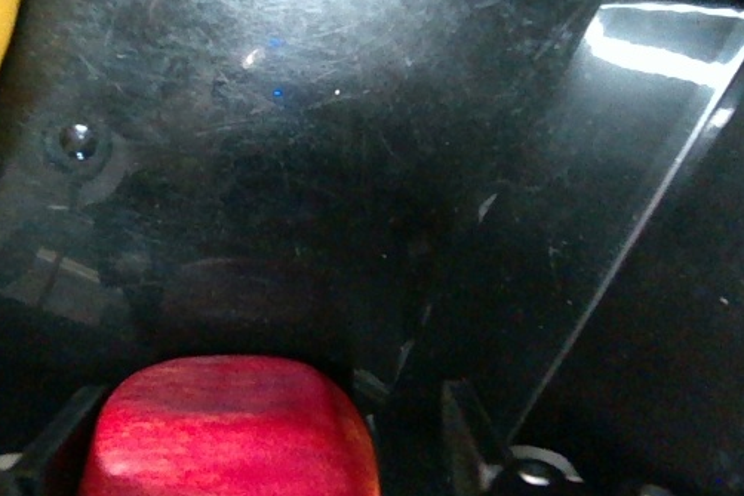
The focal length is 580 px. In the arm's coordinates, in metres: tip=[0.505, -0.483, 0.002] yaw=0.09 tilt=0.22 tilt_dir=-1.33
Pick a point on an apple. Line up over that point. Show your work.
Apple: pixel (228, 441)
Where the gripper would land: (281, 382)
Error right in the picture: about -0.010 m
Error up in the picture: about 0.017 m (measured parallel to the ground, though from here the point appears below the landing spot)
Picture right, in the arm's axes = (cos(yaw), sin(yaw)) = (cos(0.09), sin(0.09)) = (0.996, 0.090)
Picture up, in the arm's axes = (-sin(yaw), cos(yaw)) = (-0.090, 0.996)
Move = error right * picture right + error up * picture up = -0.010 * (0.996, 0.090) + 0.017 * (-0.090, 0.996) = (-0.011, 0.016) m
Target = tip + move = (0.505, -0.483) + (-0.011, 0.016) = (0.494, -0.467) m
Distance to move = sqrt((-0.011)^2 + 0.016^2) = 0.019 m
Lined up to begin with (within 0.02 m)? 0.019 < 0.02, so yes
